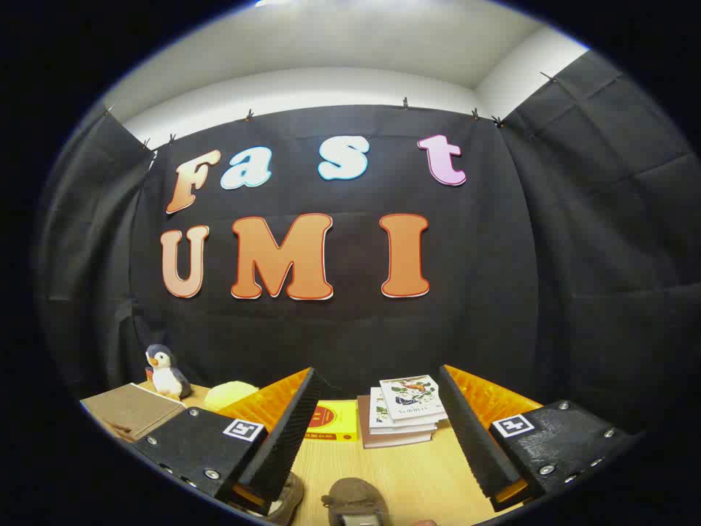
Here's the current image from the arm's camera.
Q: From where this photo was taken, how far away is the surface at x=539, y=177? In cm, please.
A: 67.0 cm.
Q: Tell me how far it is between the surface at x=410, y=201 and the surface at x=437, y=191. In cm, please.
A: 12.0 cm.
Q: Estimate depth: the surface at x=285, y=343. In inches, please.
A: 28.5 in.
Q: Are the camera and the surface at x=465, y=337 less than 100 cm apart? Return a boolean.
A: True
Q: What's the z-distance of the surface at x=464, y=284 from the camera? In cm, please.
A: 73.7 cm.
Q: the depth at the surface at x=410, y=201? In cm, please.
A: 78.5 cm.
